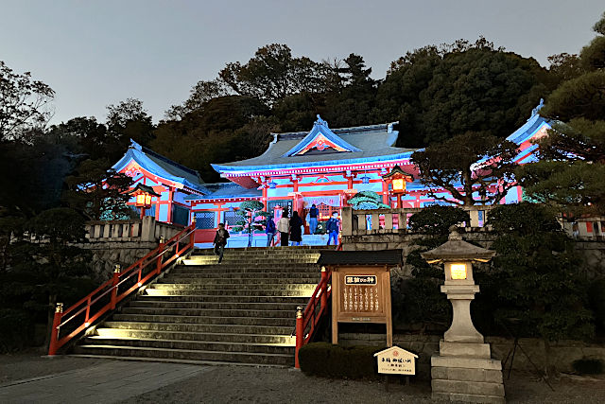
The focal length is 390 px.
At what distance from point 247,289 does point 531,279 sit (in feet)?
23.3

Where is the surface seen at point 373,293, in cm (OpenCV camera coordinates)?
(145, 187, 792)

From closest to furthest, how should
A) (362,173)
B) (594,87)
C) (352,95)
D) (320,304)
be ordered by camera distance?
(594,87) → (320,304) → (362,173) → (352,95)

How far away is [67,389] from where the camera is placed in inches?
239

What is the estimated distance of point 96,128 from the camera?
132 ft

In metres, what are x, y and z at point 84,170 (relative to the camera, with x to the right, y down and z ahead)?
(-9.37, -1.34, 16.72)

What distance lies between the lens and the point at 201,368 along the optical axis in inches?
295

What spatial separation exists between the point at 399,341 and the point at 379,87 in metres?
34.1

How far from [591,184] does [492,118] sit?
2623cm

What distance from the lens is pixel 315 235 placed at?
685 inches

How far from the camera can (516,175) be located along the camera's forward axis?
28.2 feet

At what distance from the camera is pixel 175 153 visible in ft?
112

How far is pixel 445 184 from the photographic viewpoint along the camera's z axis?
1294 centimetres

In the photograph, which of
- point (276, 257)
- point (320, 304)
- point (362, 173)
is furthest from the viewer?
point (362, 173)

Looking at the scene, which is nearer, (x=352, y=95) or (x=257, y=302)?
(x=257, y=302)

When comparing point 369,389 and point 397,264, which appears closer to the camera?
point 369,389

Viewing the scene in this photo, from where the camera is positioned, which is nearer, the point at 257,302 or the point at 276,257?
the point at 257,302

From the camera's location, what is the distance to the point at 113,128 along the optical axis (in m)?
41.7

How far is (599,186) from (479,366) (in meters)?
3.71

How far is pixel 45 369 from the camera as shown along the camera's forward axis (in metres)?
7.51

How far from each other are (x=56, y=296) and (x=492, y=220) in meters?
10.6

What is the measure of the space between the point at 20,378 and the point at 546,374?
31.8 ft

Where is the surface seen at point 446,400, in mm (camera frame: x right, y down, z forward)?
(2176, 2997, 5867)
